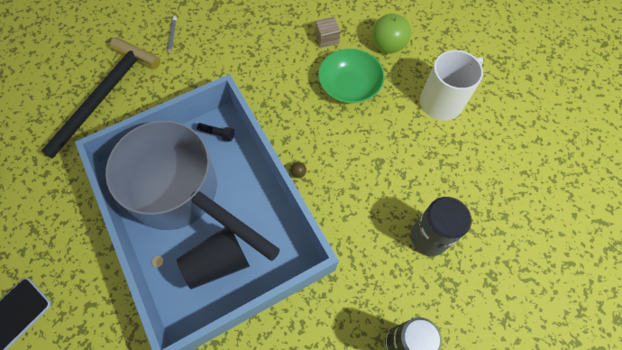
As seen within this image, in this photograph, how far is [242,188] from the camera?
2.666 feet

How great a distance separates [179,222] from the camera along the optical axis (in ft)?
2.468

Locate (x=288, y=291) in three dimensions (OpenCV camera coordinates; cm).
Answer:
(-3.5, 18.2, 70.0)

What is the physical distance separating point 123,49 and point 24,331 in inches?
21.96

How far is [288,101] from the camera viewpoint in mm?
893

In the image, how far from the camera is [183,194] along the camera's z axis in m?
0.801

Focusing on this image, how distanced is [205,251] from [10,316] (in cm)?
34.3

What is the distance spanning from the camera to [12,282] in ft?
2.421

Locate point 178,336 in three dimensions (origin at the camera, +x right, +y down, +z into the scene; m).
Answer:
(-0.212, 0.258, 0.710)

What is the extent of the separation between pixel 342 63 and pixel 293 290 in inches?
18.55

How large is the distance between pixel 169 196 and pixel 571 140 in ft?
2.501

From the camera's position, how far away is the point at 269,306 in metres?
0.726

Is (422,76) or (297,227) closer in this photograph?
(297,227)

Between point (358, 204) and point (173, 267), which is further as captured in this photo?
point (358, 204)

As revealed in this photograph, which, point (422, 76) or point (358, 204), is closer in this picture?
point (358, 204)

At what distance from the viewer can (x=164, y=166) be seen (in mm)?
822

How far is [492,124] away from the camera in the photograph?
0.882m
